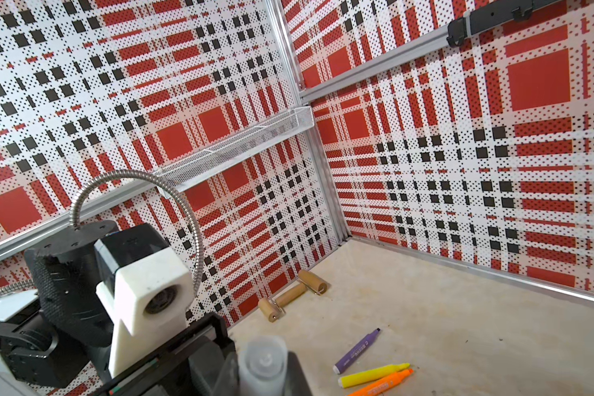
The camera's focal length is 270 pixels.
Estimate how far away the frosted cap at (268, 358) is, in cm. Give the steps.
Actual size ~ 1.2 cm
Edges: (245, 358), (285, 358)
Apparent size = 285 - 245 = 40 px
Distance from the camera = focal length * actual size / apparent size = 270 * 1.2 / 40 = 8.1 cm
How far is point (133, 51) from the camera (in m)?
0.618
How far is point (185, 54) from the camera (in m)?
0.670
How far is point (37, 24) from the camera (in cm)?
53.7
